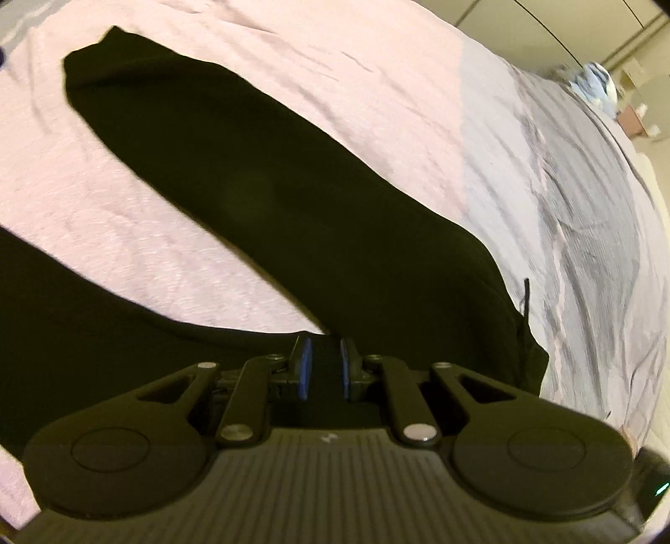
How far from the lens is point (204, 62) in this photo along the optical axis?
0.316 meters

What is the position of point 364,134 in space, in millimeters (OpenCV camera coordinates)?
(49, -184, 390)

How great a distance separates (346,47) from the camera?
0.444 meters

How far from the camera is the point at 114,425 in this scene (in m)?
0.053

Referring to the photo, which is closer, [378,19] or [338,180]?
[338,180]

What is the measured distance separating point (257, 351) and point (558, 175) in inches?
27.78

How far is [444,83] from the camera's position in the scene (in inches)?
20.39

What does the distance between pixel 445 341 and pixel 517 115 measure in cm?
64.5

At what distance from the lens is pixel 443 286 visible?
13.22 inches

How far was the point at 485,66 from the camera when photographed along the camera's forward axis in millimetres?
653

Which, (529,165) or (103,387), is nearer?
(103,387)

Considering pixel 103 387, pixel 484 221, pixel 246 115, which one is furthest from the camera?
pixel 484 221

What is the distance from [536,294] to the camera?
424 mm

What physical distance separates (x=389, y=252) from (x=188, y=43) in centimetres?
42.2

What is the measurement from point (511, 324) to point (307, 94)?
41.3 centimetres

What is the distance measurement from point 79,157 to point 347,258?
0.317 m

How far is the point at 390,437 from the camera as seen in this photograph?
5.9cm

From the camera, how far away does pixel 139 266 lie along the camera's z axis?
24.2 cm

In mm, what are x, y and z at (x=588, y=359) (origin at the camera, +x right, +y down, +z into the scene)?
(505, 170, 434)

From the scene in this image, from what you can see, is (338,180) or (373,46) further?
(373,46)

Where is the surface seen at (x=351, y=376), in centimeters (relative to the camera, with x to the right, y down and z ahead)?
(0.8, 3.4, 9.9)

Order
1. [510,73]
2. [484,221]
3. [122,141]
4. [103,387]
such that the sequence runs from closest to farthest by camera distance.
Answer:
1. [103,387]
2. [122,141]
3. [484,221]
4. [510,73]

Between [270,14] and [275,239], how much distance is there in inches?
17.69
